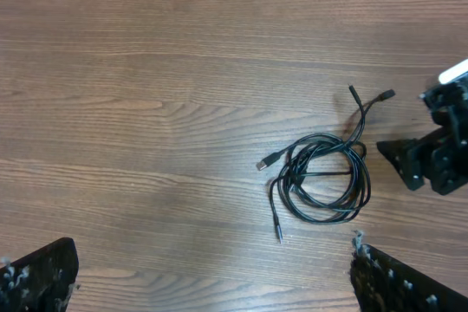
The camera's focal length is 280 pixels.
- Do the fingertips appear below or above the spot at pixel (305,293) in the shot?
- Above
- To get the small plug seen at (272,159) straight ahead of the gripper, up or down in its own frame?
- Down
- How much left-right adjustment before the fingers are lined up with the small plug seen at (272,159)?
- 9.0 centimeters to the right
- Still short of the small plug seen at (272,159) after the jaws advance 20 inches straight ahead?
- No
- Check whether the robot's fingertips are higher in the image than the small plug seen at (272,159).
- No
